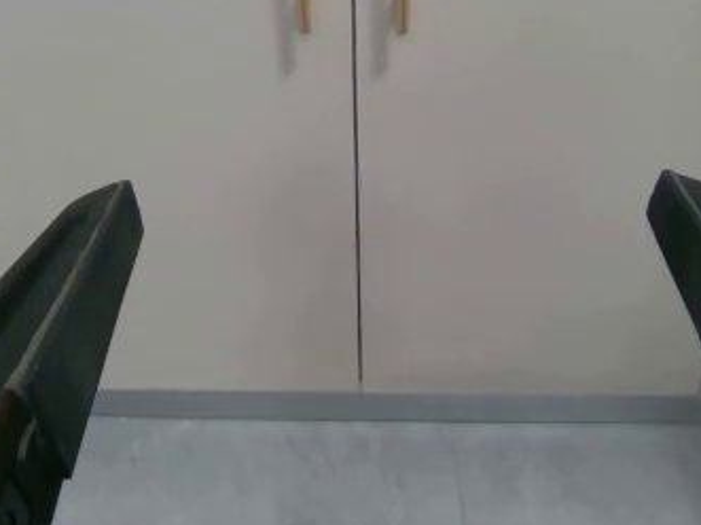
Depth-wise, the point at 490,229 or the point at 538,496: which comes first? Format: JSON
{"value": "point at 490,229"}
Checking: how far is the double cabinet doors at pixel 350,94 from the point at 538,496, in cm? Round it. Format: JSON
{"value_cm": 57}
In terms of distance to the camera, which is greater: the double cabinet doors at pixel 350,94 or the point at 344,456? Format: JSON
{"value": "point at 344,456"}
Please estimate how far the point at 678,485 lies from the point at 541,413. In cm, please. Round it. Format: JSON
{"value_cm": 19}
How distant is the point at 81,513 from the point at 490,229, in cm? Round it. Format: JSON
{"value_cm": 62}
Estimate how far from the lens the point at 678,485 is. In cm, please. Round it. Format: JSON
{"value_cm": 89}
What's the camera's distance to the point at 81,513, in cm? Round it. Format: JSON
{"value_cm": 87}
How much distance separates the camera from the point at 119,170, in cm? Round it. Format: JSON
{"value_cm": 68}
